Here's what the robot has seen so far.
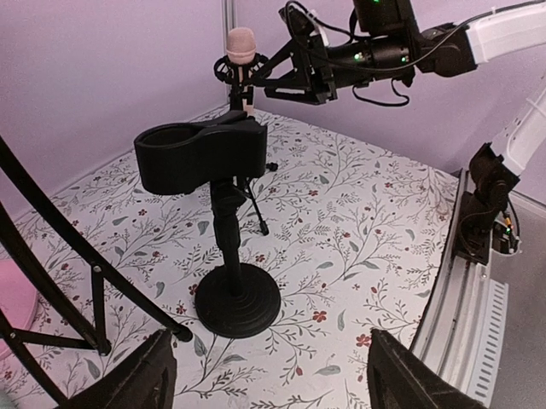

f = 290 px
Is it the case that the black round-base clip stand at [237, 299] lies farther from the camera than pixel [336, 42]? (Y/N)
N
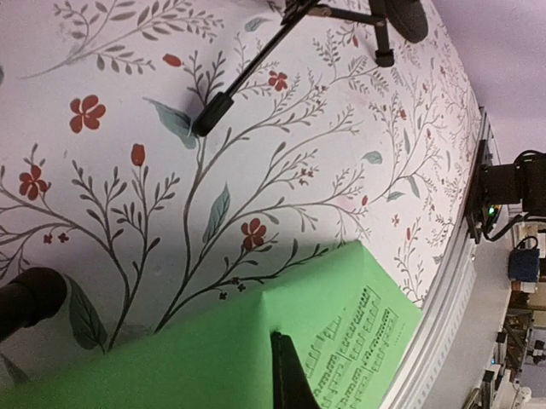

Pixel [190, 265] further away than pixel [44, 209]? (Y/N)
Y
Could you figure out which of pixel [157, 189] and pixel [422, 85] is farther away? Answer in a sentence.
Pixel [422, 85] is farther.
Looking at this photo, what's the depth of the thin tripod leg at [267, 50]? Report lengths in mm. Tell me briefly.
About 116 millimeters.
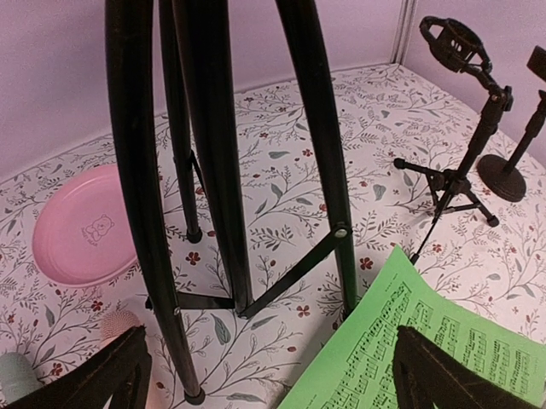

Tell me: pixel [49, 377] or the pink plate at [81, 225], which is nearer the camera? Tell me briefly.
Pixel [49, 377], it seems.
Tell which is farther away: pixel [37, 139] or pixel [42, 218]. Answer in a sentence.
Pixel [37, 139] is the more distant one.
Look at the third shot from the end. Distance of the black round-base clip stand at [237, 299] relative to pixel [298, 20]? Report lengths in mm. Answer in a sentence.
The distance is about 355 millimeters.
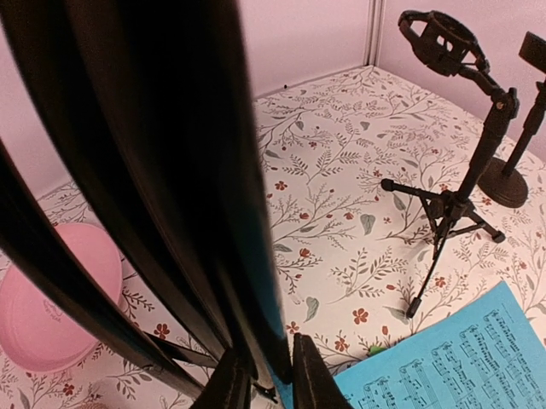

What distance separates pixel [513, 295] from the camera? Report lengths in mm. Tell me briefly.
Looks like 252 millimeters.
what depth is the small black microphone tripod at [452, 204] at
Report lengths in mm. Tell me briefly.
Approximately 259 millimeters.
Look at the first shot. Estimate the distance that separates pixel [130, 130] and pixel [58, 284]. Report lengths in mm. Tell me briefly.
Looks like 446 millimeters.
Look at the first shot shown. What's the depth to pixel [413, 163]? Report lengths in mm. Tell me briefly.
Around 628 millimeters.
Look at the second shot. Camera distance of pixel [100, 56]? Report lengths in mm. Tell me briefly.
Roughly 103 millimeters.
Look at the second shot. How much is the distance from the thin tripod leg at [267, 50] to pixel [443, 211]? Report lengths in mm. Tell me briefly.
Close to 267 millimeters.
